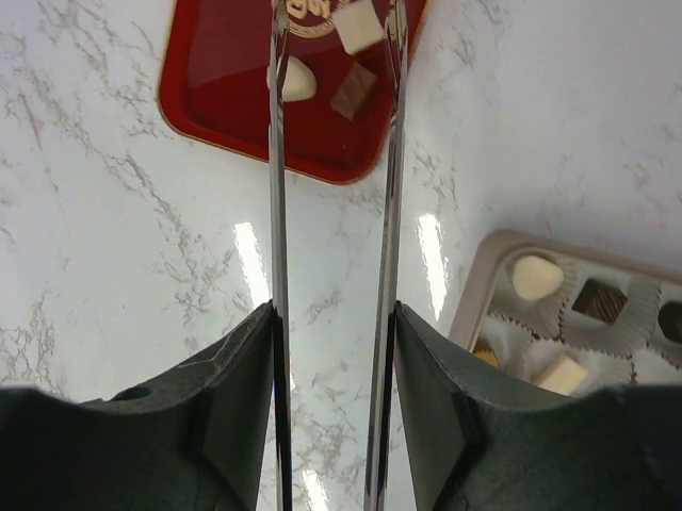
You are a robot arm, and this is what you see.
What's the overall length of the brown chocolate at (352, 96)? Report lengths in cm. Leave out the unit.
3.4
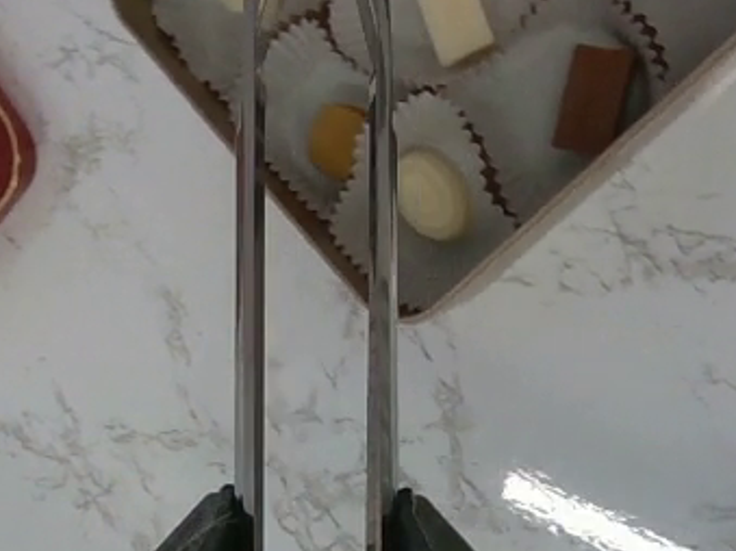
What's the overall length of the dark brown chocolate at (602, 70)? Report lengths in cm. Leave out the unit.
3.5
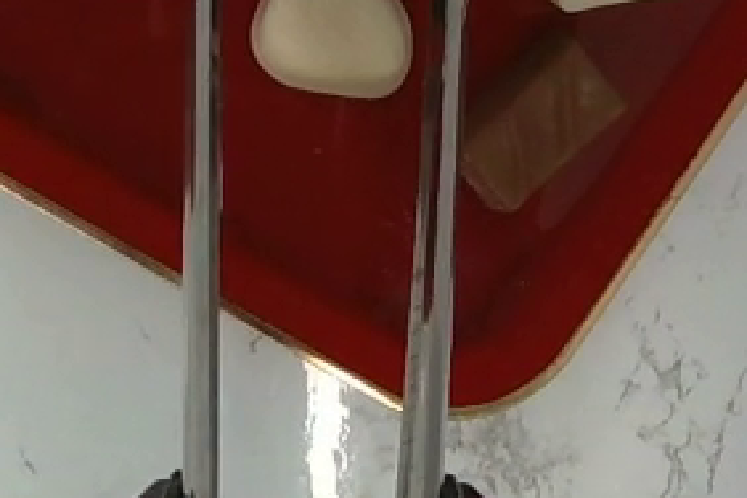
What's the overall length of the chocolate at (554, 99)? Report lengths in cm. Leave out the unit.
3.4
